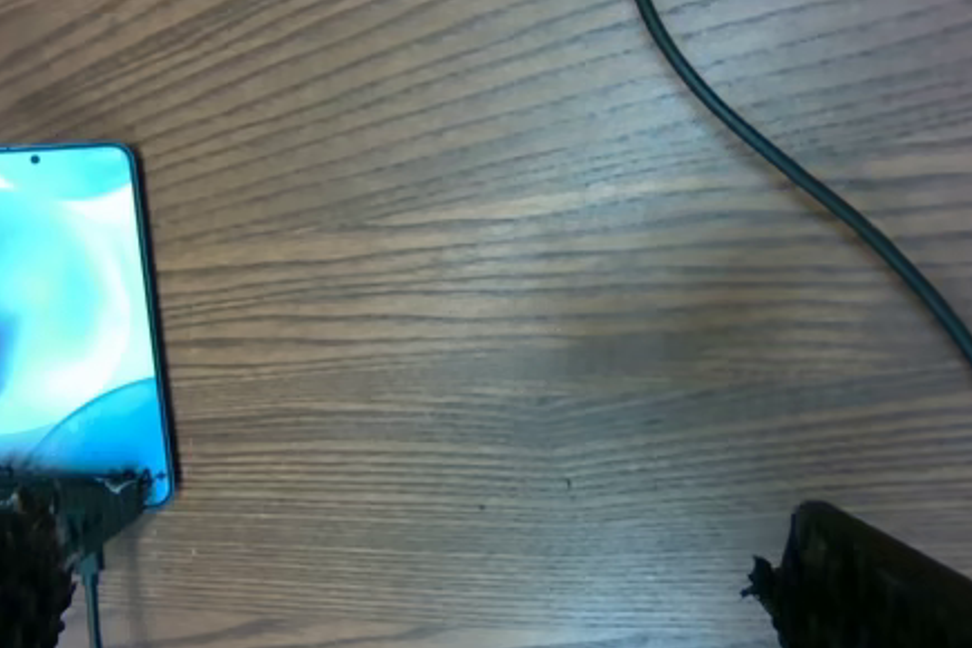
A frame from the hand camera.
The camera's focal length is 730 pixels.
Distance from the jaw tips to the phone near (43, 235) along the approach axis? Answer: Around 22.0 centimetres
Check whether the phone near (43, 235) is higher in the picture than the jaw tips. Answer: Yes
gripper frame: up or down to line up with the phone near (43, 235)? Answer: Down
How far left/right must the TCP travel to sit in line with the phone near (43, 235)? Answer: Left: 17.3 centimetres
